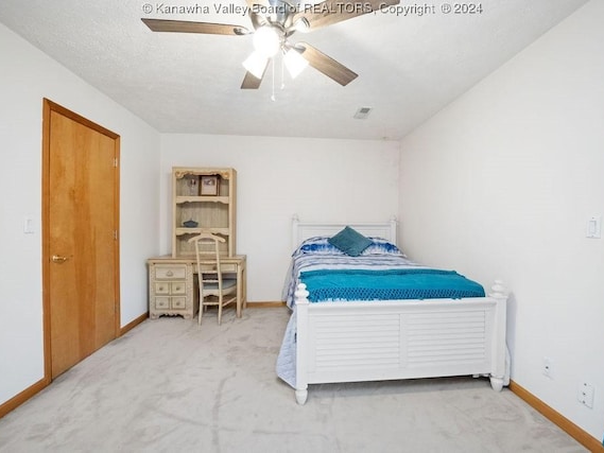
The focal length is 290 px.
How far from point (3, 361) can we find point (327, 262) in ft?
7.95

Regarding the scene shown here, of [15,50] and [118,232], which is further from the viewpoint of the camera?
[118,232]

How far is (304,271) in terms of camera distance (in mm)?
2616

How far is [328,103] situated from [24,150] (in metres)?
2.41

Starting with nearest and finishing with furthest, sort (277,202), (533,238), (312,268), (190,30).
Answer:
(190,30) < (533,238) < (312,268) < (277,202)

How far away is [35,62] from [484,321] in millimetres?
3622

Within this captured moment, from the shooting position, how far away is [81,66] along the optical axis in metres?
2.31

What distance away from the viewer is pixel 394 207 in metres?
4.19

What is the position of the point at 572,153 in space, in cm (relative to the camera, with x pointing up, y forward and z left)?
(42, 159, -155)

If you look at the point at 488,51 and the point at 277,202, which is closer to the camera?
the point at 488,51

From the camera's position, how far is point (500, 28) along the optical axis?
1.73 meters

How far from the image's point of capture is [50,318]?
7.19 ft

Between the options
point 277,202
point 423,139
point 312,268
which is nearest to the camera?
point 312,268

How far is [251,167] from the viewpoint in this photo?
13.3 ft

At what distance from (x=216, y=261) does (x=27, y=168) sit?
1.84 meters

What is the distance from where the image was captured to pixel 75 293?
2.48 metres

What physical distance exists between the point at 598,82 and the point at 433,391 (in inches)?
82.4

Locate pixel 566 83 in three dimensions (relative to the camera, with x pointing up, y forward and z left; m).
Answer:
(0.84, 1.63, -1.55)

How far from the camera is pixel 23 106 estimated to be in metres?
1.99

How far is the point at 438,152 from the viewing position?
3.07 m

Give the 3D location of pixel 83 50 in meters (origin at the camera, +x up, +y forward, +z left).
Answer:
(1.24, 2.09, 1.54)

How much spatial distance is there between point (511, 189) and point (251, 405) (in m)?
2.35

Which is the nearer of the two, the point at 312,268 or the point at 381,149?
the point at 312,268
